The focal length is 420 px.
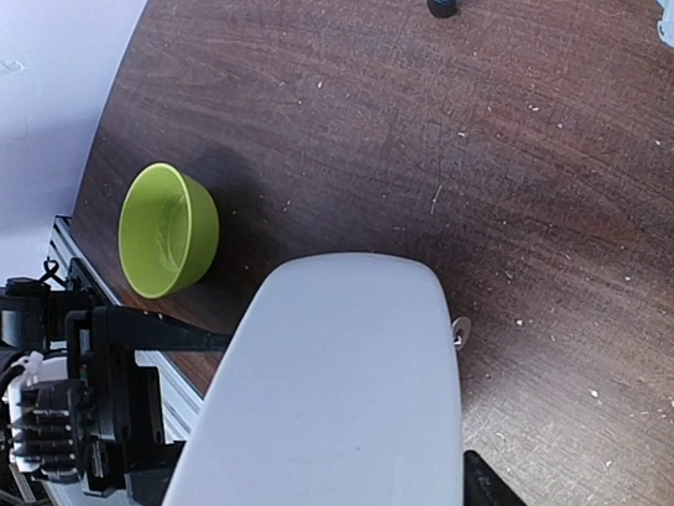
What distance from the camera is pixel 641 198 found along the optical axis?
0.186m

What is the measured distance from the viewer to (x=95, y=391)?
0.176 meters

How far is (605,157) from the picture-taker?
0.648 feet

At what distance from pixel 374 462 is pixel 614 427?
19.3 cm

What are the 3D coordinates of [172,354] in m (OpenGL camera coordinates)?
(-0.163, -0.101, -0.387)

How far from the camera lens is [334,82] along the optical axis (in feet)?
0.971

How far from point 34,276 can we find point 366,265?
0.678 m

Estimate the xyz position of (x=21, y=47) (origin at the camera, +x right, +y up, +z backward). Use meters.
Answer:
(-0.424, 0.278, -0.407)

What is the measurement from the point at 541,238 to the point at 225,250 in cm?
24.7

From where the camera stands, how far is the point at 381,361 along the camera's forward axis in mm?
105

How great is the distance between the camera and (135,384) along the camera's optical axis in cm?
21.7

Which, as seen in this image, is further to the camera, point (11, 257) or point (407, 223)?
point (11, 257)

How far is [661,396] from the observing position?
0.173 m

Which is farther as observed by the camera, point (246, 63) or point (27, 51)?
point (27, 51)

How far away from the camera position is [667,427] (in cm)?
16.9

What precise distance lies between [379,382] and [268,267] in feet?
0.764

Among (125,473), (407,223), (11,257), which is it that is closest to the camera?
(125,473)

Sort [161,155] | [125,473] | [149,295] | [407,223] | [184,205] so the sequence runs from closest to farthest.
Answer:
[125,473] < [407,223] < [149,295] < [184,205] < [161,155]

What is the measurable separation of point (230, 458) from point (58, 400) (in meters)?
0.085

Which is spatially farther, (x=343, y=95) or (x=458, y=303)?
(x=343, y=95)

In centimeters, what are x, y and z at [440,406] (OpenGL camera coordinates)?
(2.4, -3.5, -8.9)

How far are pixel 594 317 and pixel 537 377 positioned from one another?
0.047m

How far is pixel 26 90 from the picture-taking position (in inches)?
17.44
